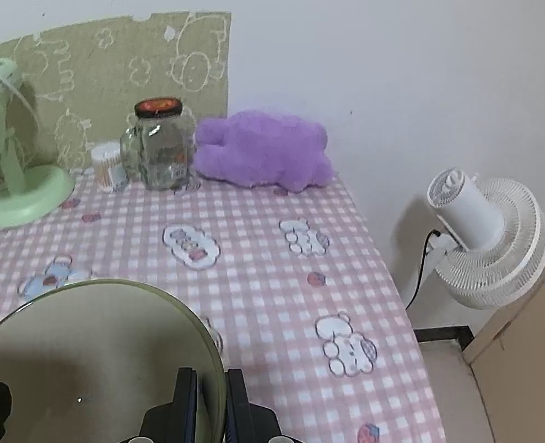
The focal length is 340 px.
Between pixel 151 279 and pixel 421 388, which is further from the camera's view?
pixel 151 279

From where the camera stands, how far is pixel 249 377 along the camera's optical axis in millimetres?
299

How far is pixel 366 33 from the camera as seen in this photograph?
521mm

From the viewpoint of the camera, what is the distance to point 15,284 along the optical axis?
1.116 ft

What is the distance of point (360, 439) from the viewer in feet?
0.859

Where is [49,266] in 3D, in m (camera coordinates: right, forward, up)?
(-0.288, 0.371, -0.049)

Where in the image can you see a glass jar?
(162, 145)

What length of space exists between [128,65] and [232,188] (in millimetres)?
275

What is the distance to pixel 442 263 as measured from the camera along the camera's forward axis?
650mm

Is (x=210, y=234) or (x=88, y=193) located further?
(x=88, y=193)

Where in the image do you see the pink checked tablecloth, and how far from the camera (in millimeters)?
(292, 279), 412 millimeters

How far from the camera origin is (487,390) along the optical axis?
103.3 cm

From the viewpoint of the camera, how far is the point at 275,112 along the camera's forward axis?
0.594 meters

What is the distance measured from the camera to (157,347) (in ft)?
0.393

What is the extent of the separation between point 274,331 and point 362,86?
1.541ft

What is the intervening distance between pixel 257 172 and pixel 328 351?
0.304 metres

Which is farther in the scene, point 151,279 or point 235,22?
point 235,22

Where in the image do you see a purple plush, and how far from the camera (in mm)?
(265, 147), 530 mm

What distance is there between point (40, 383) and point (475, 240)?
26.98 inches

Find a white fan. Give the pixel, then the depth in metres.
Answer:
(484,247), 0.575 metres

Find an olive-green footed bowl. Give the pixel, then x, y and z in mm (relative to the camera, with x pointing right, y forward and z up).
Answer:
[76, 357], at (-86, 123, -58)

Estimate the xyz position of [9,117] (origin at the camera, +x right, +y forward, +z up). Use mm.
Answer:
(-466, 475, 227)
